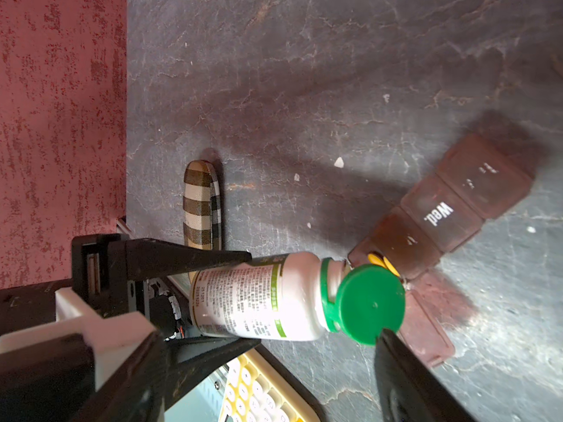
(1) Judging by the picture, is the white bottle right of the gripper or left of it?
Solution: right
(2) For horizontal centring in the photo, must the green cap @ [368, 306] travel left or right?
Solution: left
(3) Is 2.9 centimeters forward too far, in the sense that the gripper's fingertips would go past the green cap @ [368, 306]? Write 1 for yes and 0 for no.
Solution: 0
